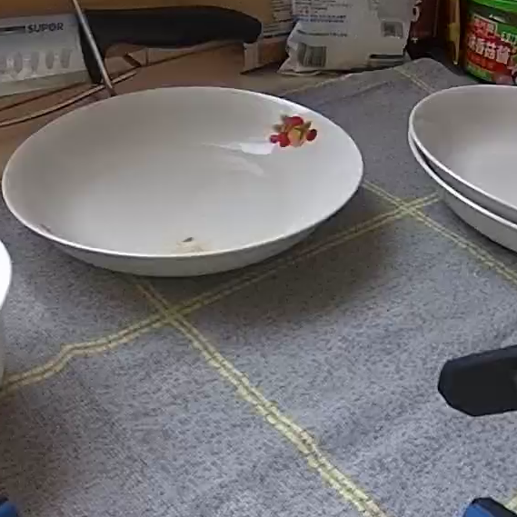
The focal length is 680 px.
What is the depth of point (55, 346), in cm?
27.3
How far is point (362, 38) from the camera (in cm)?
48.6
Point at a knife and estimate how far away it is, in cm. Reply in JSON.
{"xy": [29, 54], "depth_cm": 36.0}
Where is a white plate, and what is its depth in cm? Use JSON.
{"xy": [155, 181], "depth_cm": 36.3}
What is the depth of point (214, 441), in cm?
24.1
